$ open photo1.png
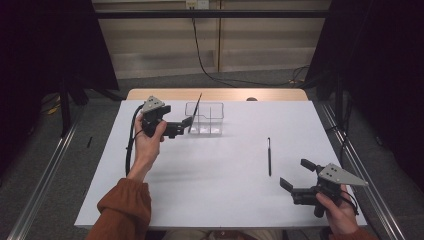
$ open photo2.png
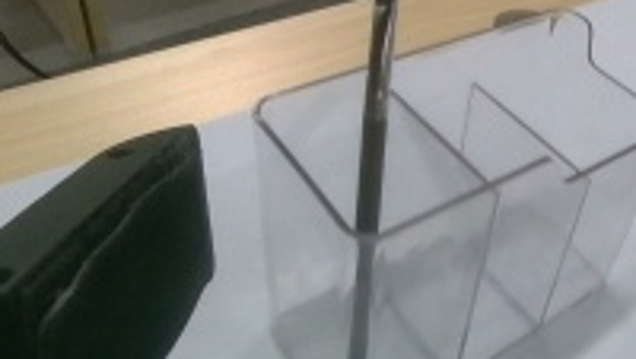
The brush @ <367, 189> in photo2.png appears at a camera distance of 21.0 centimetres.
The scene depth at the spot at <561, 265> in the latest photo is 22.9 centimetres.
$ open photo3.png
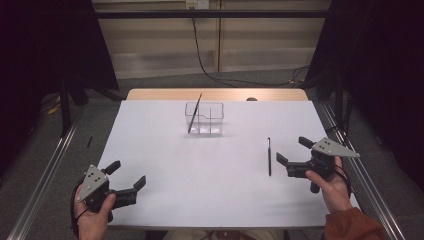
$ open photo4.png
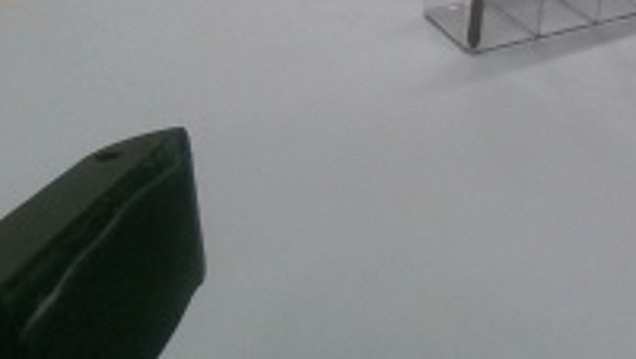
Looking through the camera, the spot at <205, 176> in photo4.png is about 28.9 centimetres away.
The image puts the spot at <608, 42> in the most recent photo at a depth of 35.3 centimetres.
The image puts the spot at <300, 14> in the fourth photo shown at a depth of 39.8 centimetres.
